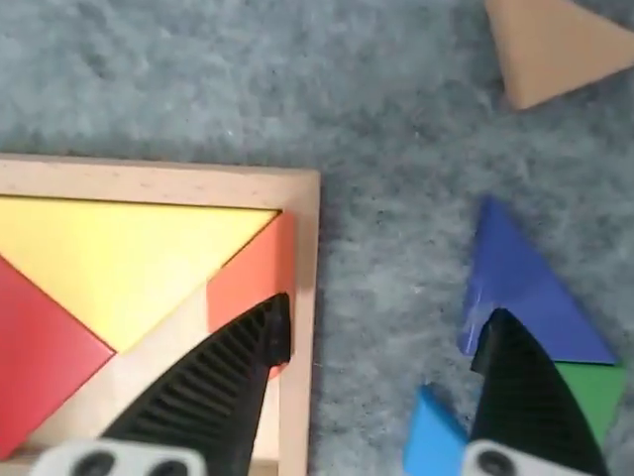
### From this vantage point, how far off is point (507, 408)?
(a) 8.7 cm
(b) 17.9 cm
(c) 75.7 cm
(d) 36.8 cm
(a) 8.7 cm

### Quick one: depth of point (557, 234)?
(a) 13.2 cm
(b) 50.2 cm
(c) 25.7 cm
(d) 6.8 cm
(a) 13.2 cm

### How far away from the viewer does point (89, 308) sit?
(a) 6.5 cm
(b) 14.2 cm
(b) 14.2 cm

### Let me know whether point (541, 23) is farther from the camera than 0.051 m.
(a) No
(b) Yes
(b) Yes

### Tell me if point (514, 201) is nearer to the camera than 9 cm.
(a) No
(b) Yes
(a) No

